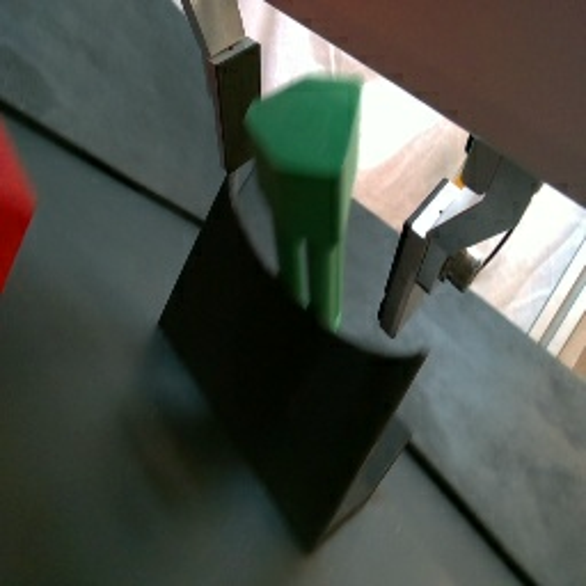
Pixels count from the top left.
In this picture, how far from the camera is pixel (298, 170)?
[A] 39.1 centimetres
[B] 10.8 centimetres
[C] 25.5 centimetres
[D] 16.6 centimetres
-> [B]
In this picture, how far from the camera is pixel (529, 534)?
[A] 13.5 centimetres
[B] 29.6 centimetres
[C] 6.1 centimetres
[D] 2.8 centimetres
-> [B]
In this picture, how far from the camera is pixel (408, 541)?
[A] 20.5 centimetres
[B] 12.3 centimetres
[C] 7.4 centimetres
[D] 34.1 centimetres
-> [A]
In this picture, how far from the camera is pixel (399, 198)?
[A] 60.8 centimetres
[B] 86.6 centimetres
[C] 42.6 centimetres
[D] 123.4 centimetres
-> [A]
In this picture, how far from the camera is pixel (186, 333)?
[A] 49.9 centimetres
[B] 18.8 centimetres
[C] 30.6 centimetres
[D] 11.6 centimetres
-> [B]
